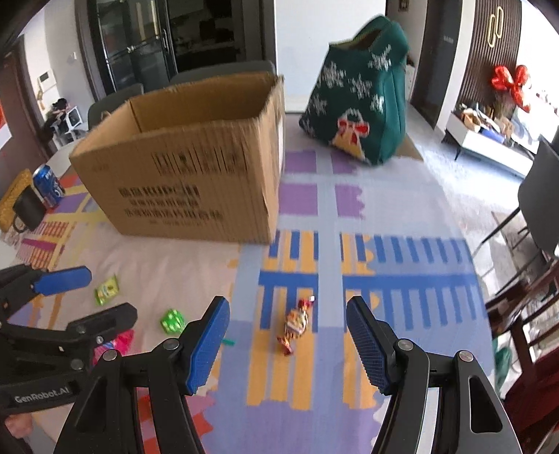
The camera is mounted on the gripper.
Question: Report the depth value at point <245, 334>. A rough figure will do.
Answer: About 19cm

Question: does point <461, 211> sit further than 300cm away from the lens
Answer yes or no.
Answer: No

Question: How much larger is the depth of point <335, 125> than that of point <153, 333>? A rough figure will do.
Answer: About 13cm

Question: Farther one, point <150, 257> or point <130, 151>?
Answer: Point <150, 257>

